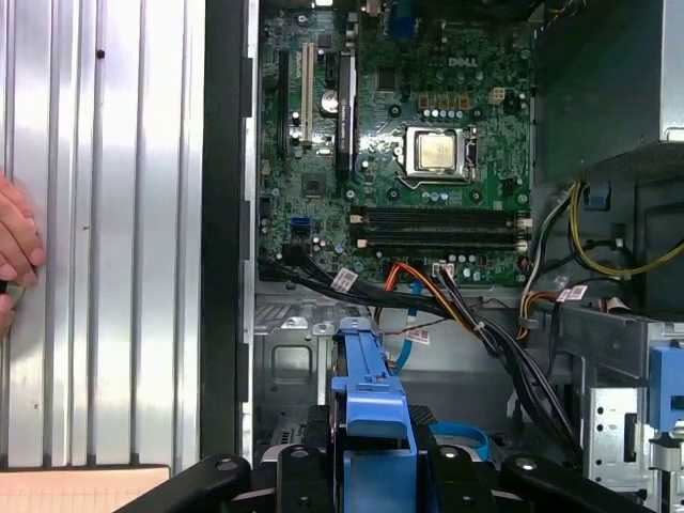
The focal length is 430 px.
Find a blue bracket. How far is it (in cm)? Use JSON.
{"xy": [381, 478], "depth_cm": 11.5}
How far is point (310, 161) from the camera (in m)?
0.378
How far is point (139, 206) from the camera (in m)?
0.394
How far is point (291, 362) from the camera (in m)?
0.394
